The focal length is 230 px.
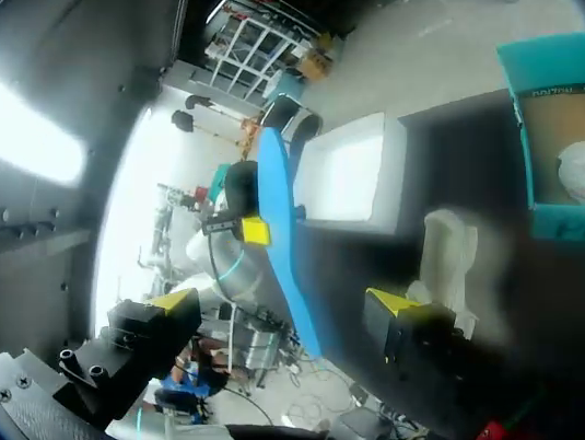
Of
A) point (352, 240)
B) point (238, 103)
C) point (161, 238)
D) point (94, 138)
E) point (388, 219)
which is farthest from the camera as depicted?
point (238, 103)

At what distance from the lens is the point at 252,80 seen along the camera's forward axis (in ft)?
13.990

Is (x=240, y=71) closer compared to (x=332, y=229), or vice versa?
(x=332, y=229)

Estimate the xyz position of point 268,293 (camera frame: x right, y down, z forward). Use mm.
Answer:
(-100, 314, 943)

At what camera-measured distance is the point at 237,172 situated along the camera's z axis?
0.317 meters

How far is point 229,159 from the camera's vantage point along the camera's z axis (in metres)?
4.582

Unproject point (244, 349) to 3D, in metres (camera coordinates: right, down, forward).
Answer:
(-0.442, 1.230, 1.906)

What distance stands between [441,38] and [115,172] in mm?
5360

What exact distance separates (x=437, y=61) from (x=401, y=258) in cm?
177.2

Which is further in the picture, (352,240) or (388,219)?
(352,240)

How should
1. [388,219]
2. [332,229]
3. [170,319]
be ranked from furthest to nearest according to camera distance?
[332,229] → [388,219] → [170,319]

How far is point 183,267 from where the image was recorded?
13.313ft

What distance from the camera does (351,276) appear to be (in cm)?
58.8

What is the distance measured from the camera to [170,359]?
0.247 feet

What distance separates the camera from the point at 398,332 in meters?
0.074

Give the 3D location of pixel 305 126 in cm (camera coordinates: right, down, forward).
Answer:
(10.0, -68.7, 160.4)

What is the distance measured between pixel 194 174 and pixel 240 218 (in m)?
4.427

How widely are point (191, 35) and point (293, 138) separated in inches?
185.68

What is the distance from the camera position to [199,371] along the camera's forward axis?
168.8cm

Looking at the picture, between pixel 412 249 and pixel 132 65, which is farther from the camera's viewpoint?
pixel 132 65

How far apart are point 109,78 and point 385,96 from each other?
169.83 inches

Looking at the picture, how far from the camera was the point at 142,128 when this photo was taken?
12.061 feet

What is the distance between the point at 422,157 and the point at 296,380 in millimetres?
1973
